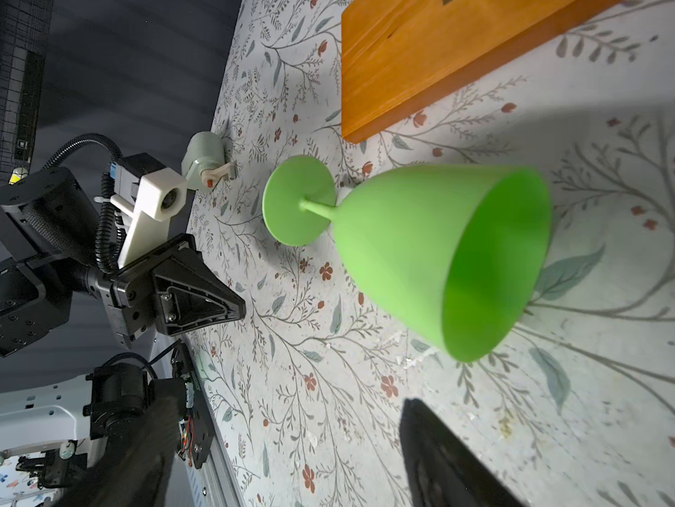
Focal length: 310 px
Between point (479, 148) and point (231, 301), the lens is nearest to point (479, 148).
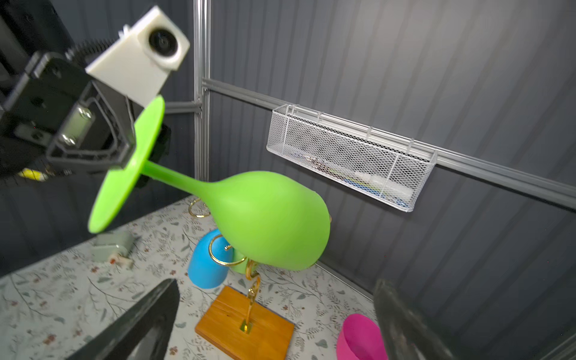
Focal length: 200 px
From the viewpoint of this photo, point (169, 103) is 0.75 meters away.
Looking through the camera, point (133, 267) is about 0.59 meters away.
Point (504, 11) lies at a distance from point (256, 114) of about 0.62 meters.
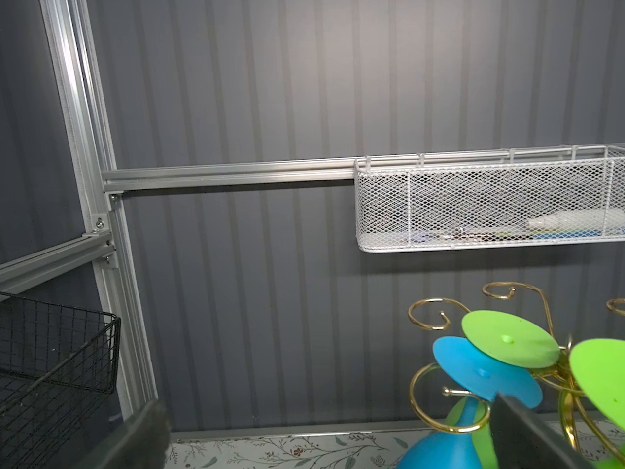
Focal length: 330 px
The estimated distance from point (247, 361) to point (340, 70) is 0.52 meters.
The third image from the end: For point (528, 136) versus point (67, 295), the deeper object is point (67, 295).
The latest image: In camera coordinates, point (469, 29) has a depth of 0.49 meters.
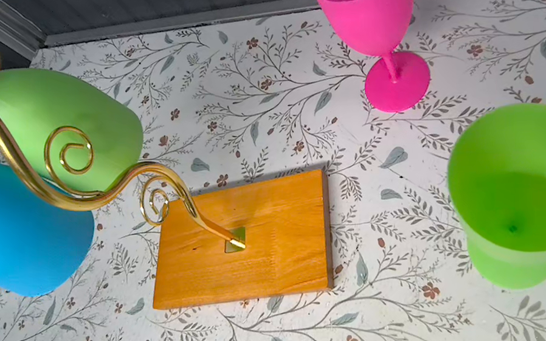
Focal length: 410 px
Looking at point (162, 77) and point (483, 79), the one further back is point (162, 77).
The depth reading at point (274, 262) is 0.43 meters.
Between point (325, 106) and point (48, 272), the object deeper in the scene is point (325, 106).
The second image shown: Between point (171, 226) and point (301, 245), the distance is 0.73 meters.
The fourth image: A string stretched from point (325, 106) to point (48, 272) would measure 0.32 meters.
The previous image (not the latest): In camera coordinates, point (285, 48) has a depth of 0.52 meters.
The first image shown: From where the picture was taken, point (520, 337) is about 0.18 meters away.
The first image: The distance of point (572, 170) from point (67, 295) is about 0.41 meters.
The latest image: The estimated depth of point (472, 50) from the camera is 0.43 meters.
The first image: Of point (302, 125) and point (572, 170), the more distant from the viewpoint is point (302, 125).
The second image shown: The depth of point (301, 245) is 0.17 meters.
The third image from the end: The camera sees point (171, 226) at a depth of 0.76 meters.
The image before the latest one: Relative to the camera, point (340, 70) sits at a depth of 0.52 meters.
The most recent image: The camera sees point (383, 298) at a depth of 0.38 meters.
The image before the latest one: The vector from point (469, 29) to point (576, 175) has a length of 0.26 meters.
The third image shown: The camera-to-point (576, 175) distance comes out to 0.43 meters.
